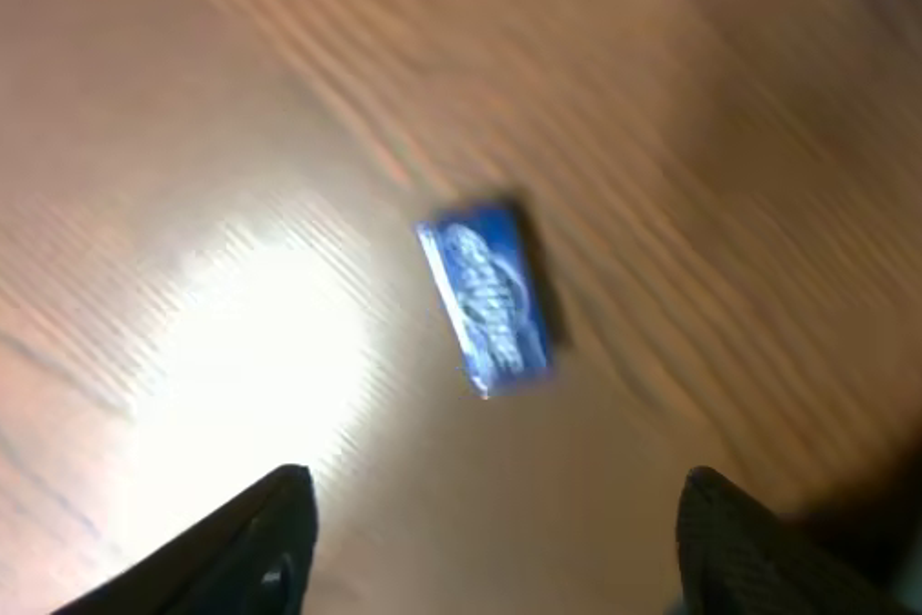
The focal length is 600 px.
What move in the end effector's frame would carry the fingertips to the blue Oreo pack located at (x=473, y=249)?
left by 0.3in, down by 1.0in, forward by 6.5in

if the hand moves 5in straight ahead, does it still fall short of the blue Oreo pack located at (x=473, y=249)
yes

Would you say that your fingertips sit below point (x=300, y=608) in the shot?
no

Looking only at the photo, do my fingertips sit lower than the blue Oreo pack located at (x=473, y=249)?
yes

